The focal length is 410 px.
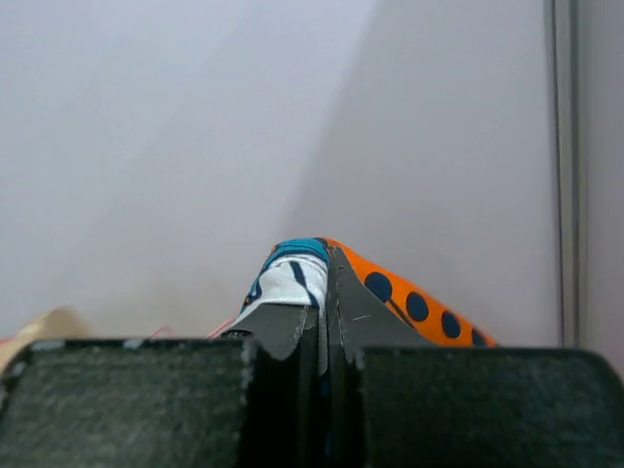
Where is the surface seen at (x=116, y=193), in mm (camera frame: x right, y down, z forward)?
(-237, -49, 507)

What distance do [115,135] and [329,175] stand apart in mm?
253

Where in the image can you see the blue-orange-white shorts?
(404, 295)

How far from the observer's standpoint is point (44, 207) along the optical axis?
507 millimetres

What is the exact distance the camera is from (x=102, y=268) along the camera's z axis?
1.814 feet

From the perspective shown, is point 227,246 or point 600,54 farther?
point 227,246

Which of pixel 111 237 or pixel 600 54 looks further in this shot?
pixel 111 237

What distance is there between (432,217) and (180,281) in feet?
1.173

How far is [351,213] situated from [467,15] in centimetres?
26.4

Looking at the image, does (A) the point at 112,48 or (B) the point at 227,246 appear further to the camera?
(B) the point at 227,246

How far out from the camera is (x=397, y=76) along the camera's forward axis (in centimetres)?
47.3

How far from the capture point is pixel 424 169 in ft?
1.731

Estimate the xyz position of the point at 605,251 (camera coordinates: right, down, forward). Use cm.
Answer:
(37.3, 2.3, 50.7)

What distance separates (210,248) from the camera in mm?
554

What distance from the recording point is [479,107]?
0.497m

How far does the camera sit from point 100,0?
41.3 cm

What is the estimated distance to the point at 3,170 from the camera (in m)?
0.483

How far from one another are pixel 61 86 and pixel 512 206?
22.44 inches
